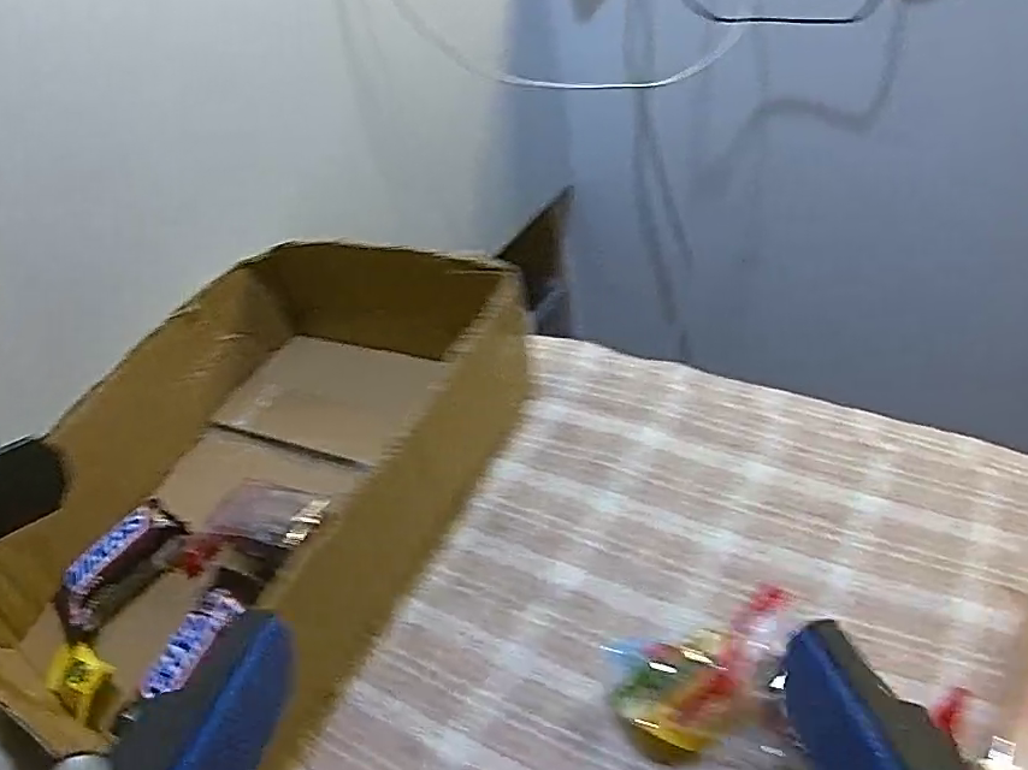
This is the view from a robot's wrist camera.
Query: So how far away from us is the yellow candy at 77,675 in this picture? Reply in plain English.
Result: Seen from the camera, the yellow candy at 77,675 lies at a depth of 246 mm.
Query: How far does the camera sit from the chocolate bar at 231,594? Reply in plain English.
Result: The estimated depth of the chocolate bar at 231,594 from the camera is 263 mm.
